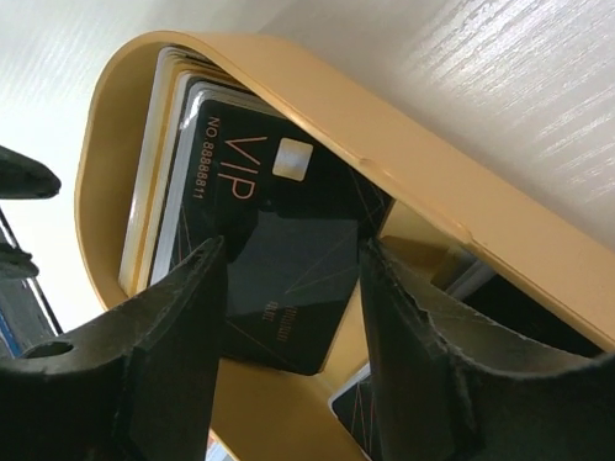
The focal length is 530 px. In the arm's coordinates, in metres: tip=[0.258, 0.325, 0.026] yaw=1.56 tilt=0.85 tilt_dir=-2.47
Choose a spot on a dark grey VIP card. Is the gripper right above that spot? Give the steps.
Dark grey VIP card: at (272, 195)
Spot straight below the gripper: (292, 247)
Offset right in the image ~ -0.001 m
Offset up in the image ~ 0.017 m
Image right, in the arm's axes = (cos(yaw), sin(yaw)) = (cos(1.56), sin(1.56)) = (0.011, 1.000)
Image up, in the arm's axes = (-sin(yaw), cos(yaw)) = (-1.000, 0.011)
Move = offset right * image right + offset up * image up = -0.001 * (0.011, 1.000) + 0.017 * (-1.000, 0.011) = (-0.017, -0.001) m
Goal = tip + move = (0.258, 0.325) + (-0.017, -0.001) = (0.241, 0.324) m
Length of the move = sqrt((-0.017)**2 + (-0.001)**2) = 0.017 m
Lined up (within 0.02 m)? 0.017 < 0.02, so yes
